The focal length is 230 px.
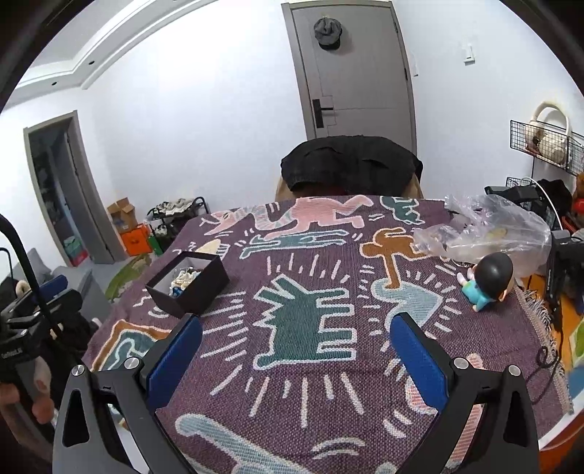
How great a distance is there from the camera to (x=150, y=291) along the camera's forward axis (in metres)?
0.331

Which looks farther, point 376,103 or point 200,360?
point 376,103

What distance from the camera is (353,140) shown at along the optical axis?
0.732 m

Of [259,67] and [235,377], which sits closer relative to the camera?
[235,377]

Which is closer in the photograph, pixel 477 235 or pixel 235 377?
pixel 235 377

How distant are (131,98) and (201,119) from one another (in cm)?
92.6

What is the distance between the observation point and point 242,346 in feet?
0.916

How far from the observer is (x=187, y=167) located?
180.0 cm

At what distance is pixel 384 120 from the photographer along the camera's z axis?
1.434m

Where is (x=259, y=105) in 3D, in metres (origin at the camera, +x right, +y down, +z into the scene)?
(-0.277, -1.135, 1.469)

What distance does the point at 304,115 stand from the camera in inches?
58.49

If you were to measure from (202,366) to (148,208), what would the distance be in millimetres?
2437

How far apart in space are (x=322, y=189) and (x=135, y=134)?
2118 millimetres

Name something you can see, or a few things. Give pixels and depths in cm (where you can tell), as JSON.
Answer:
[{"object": "bag", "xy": [489, 233]}, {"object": "doll", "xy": [485, 281], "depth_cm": 21.3}]

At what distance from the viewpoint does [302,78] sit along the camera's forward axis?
131.3cm

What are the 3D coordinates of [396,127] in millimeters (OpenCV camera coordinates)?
(796, -974, 1448)

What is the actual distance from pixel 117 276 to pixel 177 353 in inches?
107.77

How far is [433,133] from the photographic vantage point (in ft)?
3.791
